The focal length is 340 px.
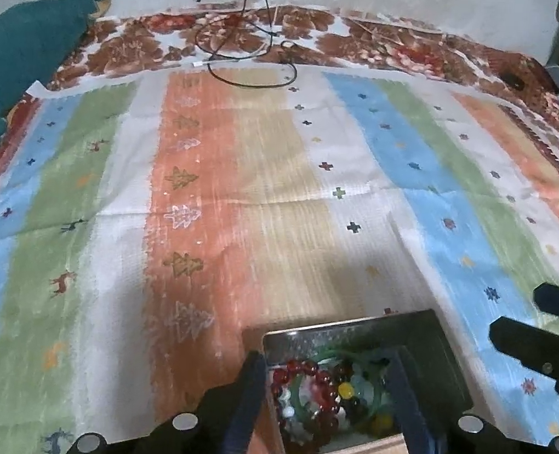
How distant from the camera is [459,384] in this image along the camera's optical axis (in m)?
0.202

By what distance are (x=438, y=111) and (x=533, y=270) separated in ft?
1.366

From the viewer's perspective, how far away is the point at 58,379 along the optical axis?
0.228 metres

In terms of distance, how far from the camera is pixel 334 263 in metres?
0.344

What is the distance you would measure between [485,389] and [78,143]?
24.60 inches

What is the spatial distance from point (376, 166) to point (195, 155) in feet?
0.822

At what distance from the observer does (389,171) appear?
45.9 cm

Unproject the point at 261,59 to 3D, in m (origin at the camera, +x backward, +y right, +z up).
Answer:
(-0.697, -0.052, 0.380)

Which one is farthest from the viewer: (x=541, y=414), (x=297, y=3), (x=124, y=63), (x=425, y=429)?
(x=297, y=3)

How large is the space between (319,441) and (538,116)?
111.4 centimetres

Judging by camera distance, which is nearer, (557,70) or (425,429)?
(425,429)

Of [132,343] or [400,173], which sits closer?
[132,343]

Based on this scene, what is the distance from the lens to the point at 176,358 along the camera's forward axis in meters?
0.252

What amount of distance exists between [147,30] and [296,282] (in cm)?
81.7

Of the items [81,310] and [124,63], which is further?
[124,63]

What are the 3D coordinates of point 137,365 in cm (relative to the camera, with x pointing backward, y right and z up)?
(-24.6, -12.1, -10.8)

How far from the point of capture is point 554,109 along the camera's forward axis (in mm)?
822

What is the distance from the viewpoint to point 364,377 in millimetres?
253

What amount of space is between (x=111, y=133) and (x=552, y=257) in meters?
0.704

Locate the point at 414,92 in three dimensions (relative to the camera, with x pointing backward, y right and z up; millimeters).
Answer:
(-688, 294, 319)

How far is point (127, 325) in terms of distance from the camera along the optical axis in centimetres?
27.0

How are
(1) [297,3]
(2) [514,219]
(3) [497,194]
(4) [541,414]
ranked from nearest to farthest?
1. (4) [541,414]
2. (2) [514,219]
3. (3) [497,194]
4. (1) [297,3]

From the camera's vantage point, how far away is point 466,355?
27.2 cm
